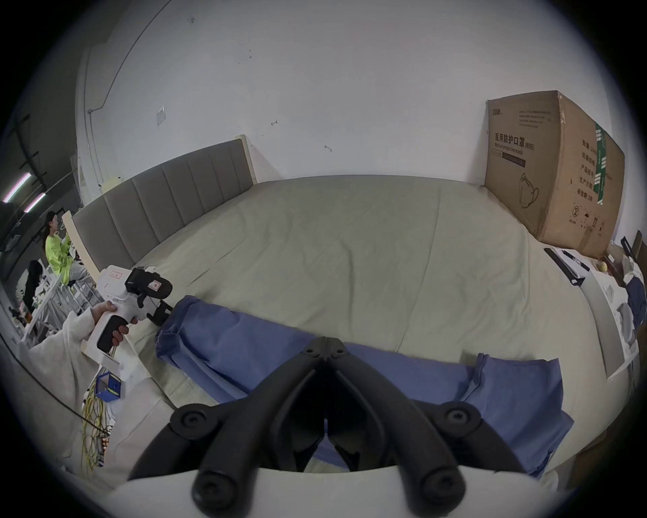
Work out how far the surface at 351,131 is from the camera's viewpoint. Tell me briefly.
About 90.8 centimetres from the camera.
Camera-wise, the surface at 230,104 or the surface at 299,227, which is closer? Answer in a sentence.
The closer one is the surface at 299,227.
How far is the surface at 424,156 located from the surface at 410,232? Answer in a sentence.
It's about 70.8 centimetres.
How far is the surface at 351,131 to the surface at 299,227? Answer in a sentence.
The distance is about 74.6 centimetres.
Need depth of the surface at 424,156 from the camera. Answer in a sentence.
The surface at 424,156 sits about 84.9 centimetres away.
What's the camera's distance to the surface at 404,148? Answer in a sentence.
The depth is 86.4 centimetres.
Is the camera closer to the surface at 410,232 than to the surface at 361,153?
Yes
